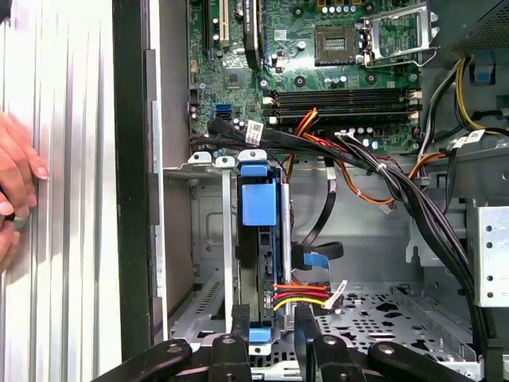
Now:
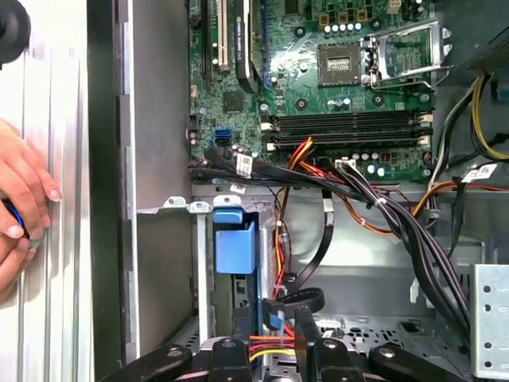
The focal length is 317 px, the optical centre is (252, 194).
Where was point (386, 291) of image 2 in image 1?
[379, 259]
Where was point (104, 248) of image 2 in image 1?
[131, 202]
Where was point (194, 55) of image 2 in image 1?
[193, 30]
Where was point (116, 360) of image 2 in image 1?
[144, 314]
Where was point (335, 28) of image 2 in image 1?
[331, 9]
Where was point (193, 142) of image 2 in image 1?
[194, 116]
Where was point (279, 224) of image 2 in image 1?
hidden
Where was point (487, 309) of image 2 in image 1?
[489, 246]
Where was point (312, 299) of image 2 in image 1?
[333, 246]
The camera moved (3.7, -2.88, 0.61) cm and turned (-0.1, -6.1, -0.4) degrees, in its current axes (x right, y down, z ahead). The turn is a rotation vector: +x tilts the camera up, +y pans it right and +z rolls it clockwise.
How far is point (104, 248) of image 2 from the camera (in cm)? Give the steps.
In image 1: (131, 202)
Lens distortion: small
Without the rotation = (131, 202) rotated by (0.1, 6.1, 0.4) degrees = (168, 200)
Shift in x = 168 − 104 = 64 px
Pixels from centre = 168 − 252 = -84 px
Depth = (focal length × move right − pixels from centre × move ahead) ÷ shift = (317 × 3.7 − (-84) × 0.61) ÷ 64 = (1172.9 − (-51.24)) ÷ 64 = 1224.14 ÷ 64 = 19.1 cm
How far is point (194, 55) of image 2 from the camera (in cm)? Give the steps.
In image 1: (193, 30)
Lens distortion: small
Without the rotation = (193, 30) rotated by (0.1, 6.1, 0.4) degrees = (228, 31)
Shift in x = 228 − 194 = 34 px
Pixels from centre = 228 − 252 = -24 px
Depth = (focal length × move right − pixels from centre × move ahead) ÷ shift = (317 × 3.7 − (-24) × 0.61) ÷ 34 = (1172.9 − (-14.64)) ÷ 34 = 1187.54 ÷ 34 = 34.9 cm
